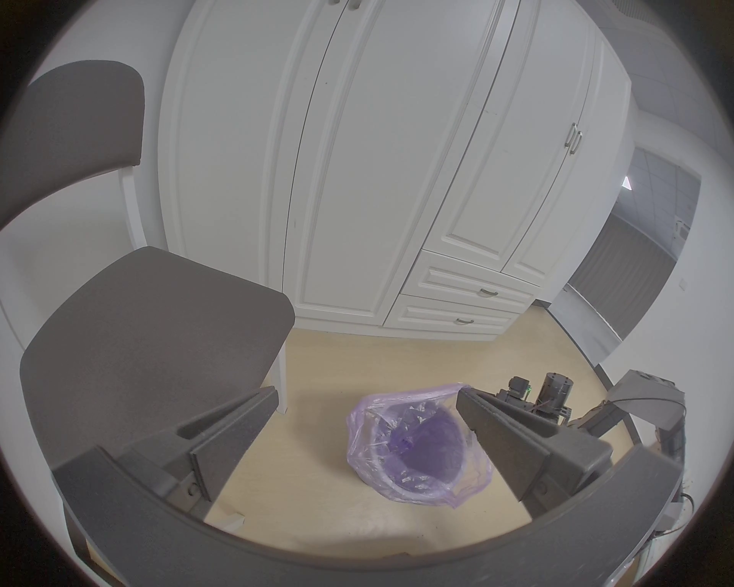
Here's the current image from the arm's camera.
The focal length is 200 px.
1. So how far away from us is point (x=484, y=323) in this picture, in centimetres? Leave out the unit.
93.0
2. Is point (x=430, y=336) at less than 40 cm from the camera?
no
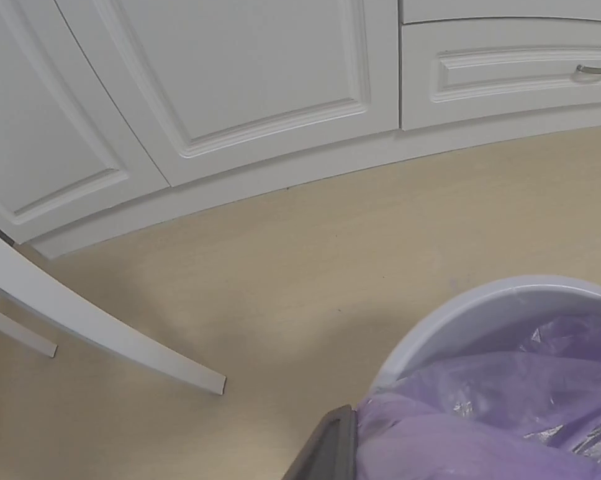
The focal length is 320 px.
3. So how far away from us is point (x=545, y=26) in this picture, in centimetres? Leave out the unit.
34.8
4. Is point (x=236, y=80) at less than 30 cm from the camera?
no
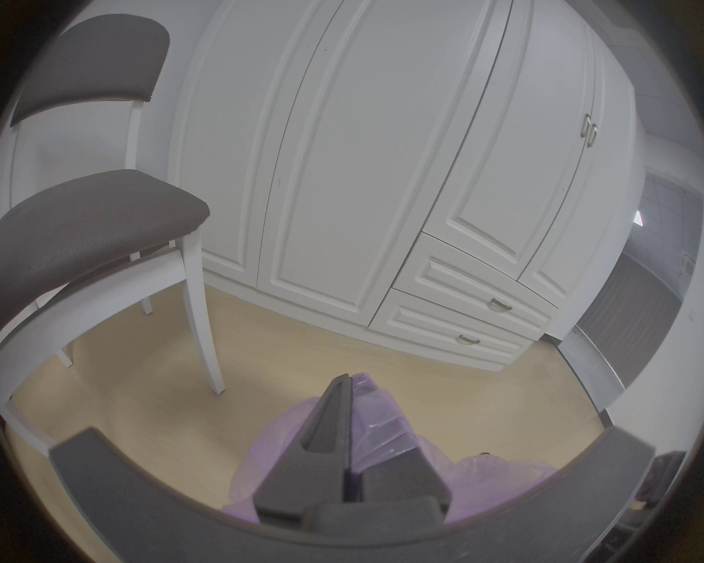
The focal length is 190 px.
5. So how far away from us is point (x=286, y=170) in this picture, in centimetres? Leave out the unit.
41.0
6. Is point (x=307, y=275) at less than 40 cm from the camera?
no
